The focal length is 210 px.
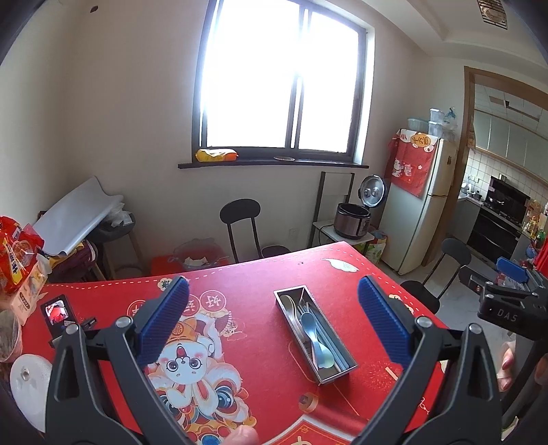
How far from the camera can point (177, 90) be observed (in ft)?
3.114

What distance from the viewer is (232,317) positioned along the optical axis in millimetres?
505

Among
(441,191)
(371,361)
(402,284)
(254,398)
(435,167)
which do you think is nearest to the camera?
(254,398)

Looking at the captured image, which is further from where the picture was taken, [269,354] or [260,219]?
[260,219]

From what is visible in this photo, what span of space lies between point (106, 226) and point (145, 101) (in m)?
0.720

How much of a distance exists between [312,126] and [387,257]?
149.3 centimetres

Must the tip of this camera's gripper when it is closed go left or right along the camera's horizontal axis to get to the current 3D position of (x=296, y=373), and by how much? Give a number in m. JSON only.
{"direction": "right", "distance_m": 0.049}

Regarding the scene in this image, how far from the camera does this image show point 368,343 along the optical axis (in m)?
0.441

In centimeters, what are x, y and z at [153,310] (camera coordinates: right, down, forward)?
(-5.4, 4.1, 7.8)

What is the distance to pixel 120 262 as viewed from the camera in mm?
1119

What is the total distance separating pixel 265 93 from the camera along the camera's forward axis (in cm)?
128.8

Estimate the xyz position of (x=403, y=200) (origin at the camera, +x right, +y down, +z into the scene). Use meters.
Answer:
(1.230, -0.191, 1.718)

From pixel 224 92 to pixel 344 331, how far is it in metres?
1.420

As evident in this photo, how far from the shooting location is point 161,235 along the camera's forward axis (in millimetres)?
1251

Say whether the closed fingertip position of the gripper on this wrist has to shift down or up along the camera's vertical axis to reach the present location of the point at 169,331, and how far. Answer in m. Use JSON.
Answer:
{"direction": "down", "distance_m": 0.020}

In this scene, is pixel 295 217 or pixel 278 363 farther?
pixel 295 217

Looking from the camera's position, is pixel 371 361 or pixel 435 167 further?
pixel 435 167

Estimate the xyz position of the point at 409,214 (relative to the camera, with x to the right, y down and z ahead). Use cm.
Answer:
(126.8, -5.1, 167.6)

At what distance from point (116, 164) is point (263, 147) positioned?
100.6 centimetres

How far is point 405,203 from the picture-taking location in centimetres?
171.5

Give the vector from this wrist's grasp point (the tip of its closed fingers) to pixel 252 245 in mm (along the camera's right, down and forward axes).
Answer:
(-166, 160, 1483)

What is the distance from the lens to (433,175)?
139.7cm

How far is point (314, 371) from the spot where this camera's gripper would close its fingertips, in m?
0.357

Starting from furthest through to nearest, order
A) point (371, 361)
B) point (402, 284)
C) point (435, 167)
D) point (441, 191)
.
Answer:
point (441, 191) → point (435, 167) → point (402, 284) → point (371, 361)

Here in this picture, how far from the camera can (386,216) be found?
1.948 meters

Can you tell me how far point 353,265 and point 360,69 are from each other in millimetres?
1761

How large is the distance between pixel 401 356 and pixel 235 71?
1.518 m
